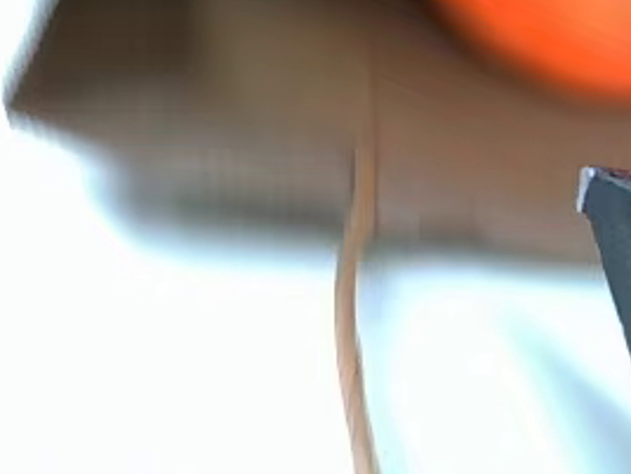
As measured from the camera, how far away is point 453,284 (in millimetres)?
184

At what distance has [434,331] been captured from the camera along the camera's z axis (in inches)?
7.03

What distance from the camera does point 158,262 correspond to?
0.187 metres

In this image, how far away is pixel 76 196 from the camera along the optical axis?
0.197 metres

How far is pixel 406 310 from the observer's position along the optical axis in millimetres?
181

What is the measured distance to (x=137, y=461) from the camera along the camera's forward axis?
0.550 ft
